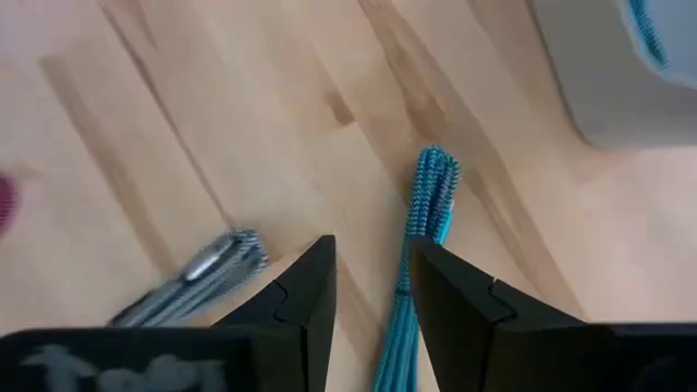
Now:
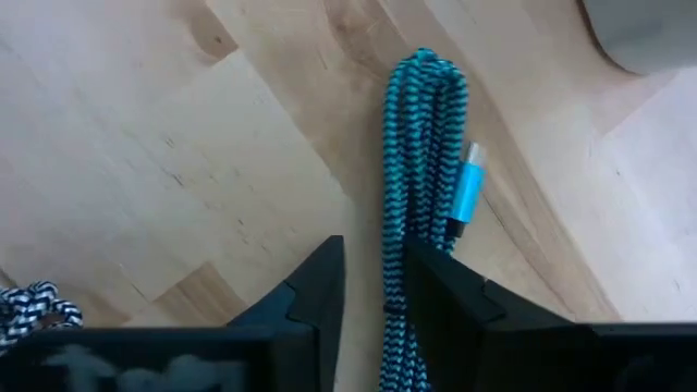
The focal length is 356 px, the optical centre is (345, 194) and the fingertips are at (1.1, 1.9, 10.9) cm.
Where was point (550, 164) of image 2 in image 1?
[536, 201]
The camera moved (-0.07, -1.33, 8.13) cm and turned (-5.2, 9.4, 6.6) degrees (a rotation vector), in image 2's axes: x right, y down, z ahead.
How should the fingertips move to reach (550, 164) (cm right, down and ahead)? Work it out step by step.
Match in image 1: (536, 201)
Lens distortion: small
With the camera's turn undone = (536, 201) rotated by (5.2, -9.4, -6.6) degrees = (465, 152)
Disparity in x = 465 - 550 = -85 px
Pixels from centre = 465 - 345 = 120 px
Depth = (focal length · move right - pixels from centre · move ahead) / disparity = (356 · (-0.07) - 120 · 8.13) / (-85) = (-24.92 - 975.6) / (-85) = -1000.52 / (-85) = 11.8 cm
Right of the camera = (x - centre x) · depth / focal length = (550 - 345) · 11.8 / 356 = 6.8 cm
Down from the camera = (y - centre y) · depth / focal length = (164 - 194) · 11.8 / 356 = -1.0 cm
Offset = (right, down, depth) - fingertips = (6.8, -1.0, 11.8) - (1.1, 1.9, 10.9) = (5.7, -2.9, 0.9) cm
Would the fingertips close on that exact spot? no
